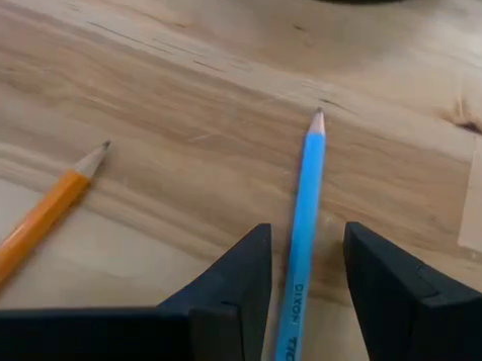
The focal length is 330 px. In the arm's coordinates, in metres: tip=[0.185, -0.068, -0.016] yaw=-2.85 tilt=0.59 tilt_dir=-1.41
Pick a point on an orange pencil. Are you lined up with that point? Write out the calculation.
Orange pencil: at (27, 235)
Going straight down, the gripper lands at: (306, 236)
Offset right in the picture ≈ -0.089 m
Offset up in the picture ≈ 0.000 m
Picture right, in the arm's axes = (cos(yaw), sin(yaw)) = (cos(-2.85), sin(-2.85)) = (-0.958, -0.287)
Picture up, in the arm's axes = (-sin(yaw), cos(yaw)) = (0.287, -0.958)
Move = offset right * picture right + offset up * picture up = -0.089 * (-0.958, -0.287) + 0.000 * (0.287, -0.958) = (0.085, 0.026) m
Target = tip + move = (0.185, -0.068) + (0.085, 0.026) = (0.270, -0.042) m
Distance to move = sqrt(0.085^2 + 0.026^2) = 0.089 m
Lined up (within 0.02 m)? 0.089 >= 0.02, so no
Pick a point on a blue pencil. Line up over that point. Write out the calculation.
Blue pencil: at (309, 169)
Going straight down, the gripper lands at: (306, 236)
Offset right in the picture ≈ 0.001 m
Offset up in the picture ≈ 0.024 m
Picture right, in the arm's axes = (cos(yaw), sin(yaw)) = (cos(-2.85), sin(-2.85)) = (-0.958, -0.287)
Picture up, in the arm's axes = (-sin(yaw), cos(yaw)) = (0.287, -0.958)
Move = offset right * picture right + offset up * picture up = 0.001 * (-0.958, -0.287) + 0.024 * (0.287, -0.958) = (0.006, -0.023) m
Target = tip + move = (0.185, -0.068) + (0.006, -0.023) = (0.191, -0.091) m
Distance to move = sqrt(0.006^2 + (-0.023)^2) = 0.024 m
Lined up before moving (within 0.02 m)? 0.024 >= 0.02, so no
